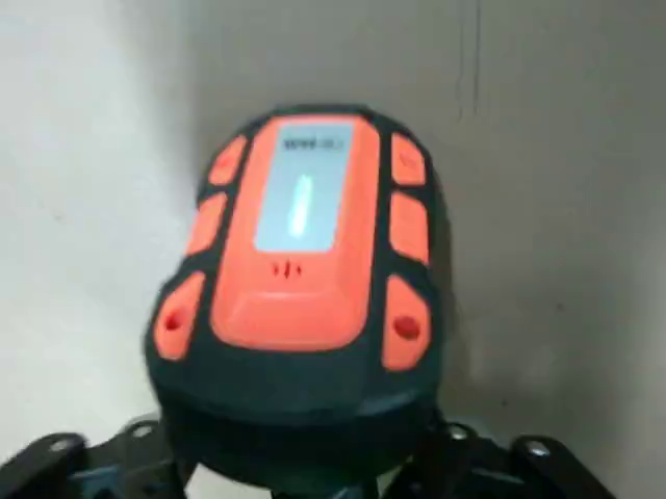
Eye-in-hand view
Euclidean distance the point at (439, 106) to the scanner located at (303, 270) - 0.083 meters
front-most of the point at (21, 237), the scanner located at (303, 270) - the scanner located at (303, 270)
the point at (359, 82) distance from viewpoint - 0.134 meters
the point at (335, 436)/the point at (602, 16) closer to camera - the point at (335, 436)
